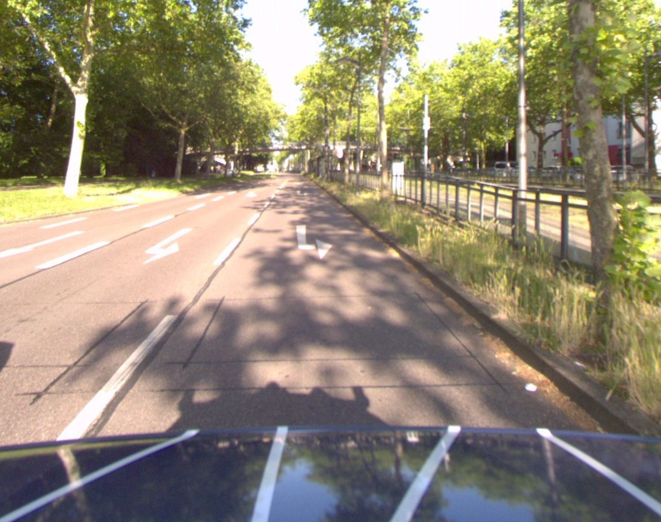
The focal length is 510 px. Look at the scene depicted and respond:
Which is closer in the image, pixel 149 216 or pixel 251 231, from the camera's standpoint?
pixel 251 231

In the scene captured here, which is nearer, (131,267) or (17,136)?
(131,267)

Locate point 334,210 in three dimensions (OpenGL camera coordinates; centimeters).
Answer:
(-1, 187, -1860)

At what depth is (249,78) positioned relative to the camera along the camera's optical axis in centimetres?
3783

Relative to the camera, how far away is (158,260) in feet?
31.1

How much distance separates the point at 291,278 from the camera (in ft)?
25.8

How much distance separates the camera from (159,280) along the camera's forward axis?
7.88m

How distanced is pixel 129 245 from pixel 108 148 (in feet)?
120

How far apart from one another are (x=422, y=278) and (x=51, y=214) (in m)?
15.0

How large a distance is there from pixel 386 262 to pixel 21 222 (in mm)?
12643

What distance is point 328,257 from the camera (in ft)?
31.2

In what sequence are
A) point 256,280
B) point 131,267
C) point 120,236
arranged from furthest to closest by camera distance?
1. point 120,236
2. point 131,267
3. point 256,280

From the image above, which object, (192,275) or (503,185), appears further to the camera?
(503,185)

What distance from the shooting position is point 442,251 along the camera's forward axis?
763 cm

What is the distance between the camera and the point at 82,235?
1307cm

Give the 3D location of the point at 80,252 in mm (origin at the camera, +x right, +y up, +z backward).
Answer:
(-5482, 171, -10603)

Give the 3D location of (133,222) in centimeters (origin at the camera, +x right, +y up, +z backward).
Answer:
(-661, 125, -1621)

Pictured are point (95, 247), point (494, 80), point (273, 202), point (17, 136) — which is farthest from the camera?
point (494, 80)

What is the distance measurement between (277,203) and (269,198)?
341 cm

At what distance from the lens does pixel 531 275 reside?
6.89 metres

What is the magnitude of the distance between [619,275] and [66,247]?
428 inches

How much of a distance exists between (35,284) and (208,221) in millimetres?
8739

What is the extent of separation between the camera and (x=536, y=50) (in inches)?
1040
